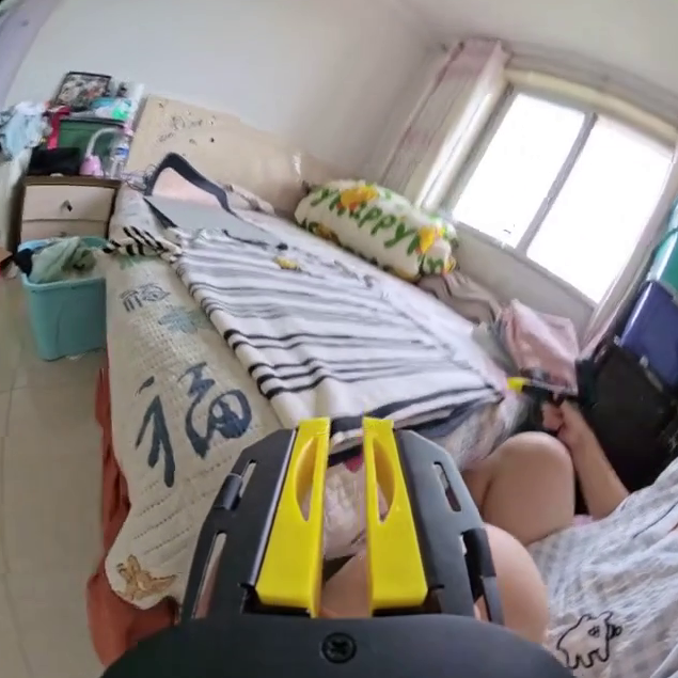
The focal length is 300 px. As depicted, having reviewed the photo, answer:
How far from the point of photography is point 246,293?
17.97 inches

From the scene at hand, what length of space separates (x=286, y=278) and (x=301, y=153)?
7.560ft

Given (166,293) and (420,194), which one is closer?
(166,293)

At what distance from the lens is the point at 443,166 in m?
2.267

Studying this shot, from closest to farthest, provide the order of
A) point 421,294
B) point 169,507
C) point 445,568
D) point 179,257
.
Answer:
1. point 445,568
2. point 169,507
3. point 179,257
4. point 421,294

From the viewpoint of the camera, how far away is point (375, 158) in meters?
2.656

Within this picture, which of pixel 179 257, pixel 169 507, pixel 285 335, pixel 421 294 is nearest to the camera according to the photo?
pixel 169 507

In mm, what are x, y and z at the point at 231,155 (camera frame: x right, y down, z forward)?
(-793, -1422, 2020)

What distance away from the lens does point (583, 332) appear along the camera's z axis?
146.7cm

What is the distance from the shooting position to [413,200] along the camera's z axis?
2330mm

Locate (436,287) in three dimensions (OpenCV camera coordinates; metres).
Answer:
(0.616, -0.346, 1.884)

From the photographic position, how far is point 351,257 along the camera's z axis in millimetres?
1735

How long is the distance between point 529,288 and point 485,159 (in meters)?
1.324

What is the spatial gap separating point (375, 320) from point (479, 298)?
1394 mm

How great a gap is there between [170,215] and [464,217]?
2271 mm

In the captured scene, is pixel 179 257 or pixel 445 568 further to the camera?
pixel 179 257

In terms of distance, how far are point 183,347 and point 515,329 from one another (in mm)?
1120

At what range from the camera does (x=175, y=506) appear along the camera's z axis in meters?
0.182

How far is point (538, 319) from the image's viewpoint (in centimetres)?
109.8

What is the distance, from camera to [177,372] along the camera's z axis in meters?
0.263

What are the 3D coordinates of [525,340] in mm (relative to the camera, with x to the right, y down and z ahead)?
(682, -27, 983)

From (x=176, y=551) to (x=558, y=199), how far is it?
2767mm

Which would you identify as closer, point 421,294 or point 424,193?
point 421,294
